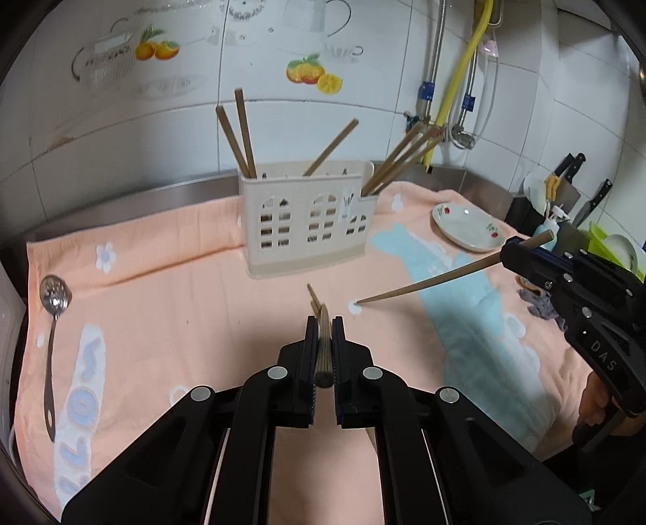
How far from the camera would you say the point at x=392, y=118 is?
42.6cm
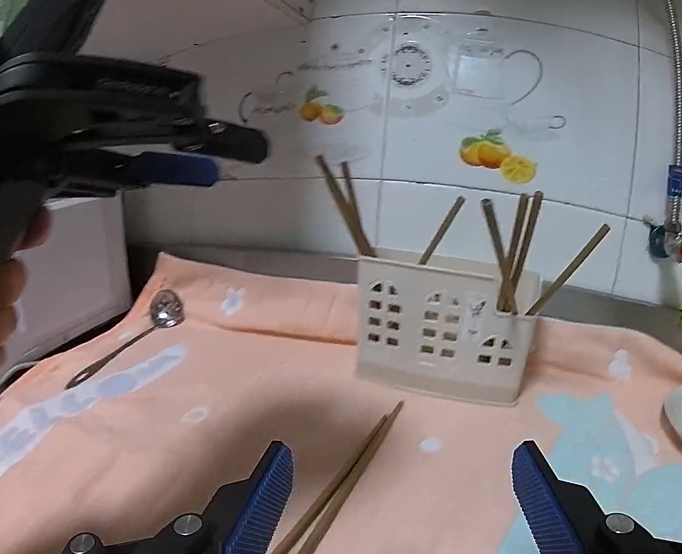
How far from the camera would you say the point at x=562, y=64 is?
39.5cm
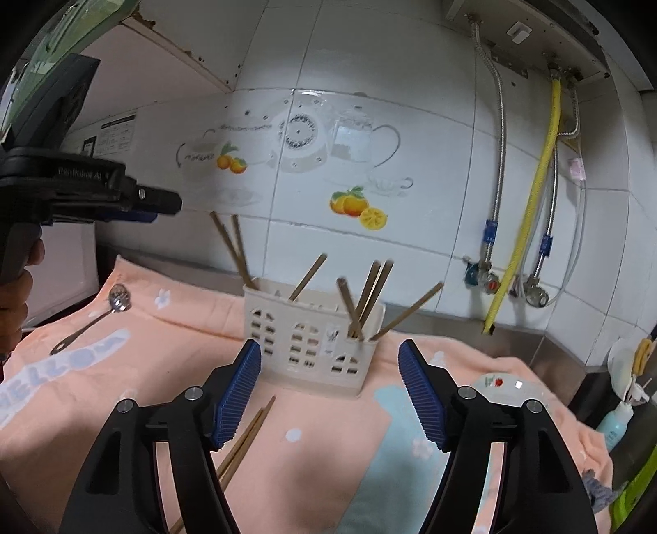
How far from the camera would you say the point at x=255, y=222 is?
43.5cm
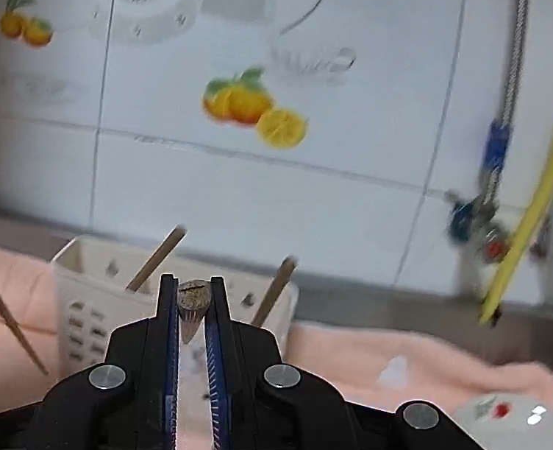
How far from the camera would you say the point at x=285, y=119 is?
41.3cm
